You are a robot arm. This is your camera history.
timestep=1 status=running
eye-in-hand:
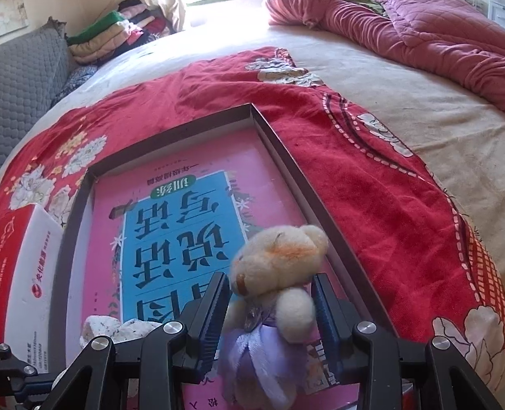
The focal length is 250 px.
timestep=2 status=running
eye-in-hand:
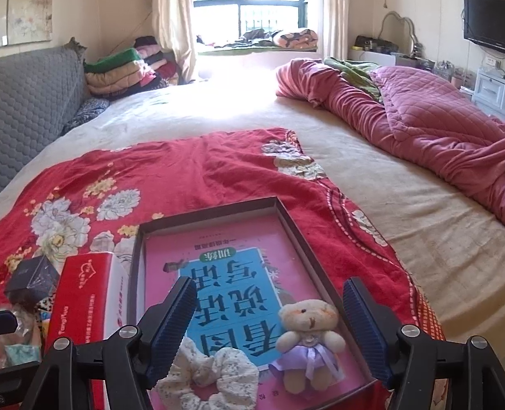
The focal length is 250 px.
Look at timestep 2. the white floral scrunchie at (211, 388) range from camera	0.187 m.
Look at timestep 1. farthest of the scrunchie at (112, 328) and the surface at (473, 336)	The scrunchie at (112, 328).
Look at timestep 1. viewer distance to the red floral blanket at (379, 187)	0.189 m.
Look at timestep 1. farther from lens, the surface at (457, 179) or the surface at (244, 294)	The surface at (457, 179).
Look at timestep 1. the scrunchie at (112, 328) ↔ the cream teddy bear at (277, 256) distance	0.124 m.
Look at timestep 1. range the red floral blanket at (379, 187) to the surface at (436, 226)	0.057 m.
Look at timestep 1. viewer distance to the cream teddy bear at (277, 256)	0.127 m.
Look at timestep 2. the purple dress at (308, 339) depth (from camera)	0.208 m.
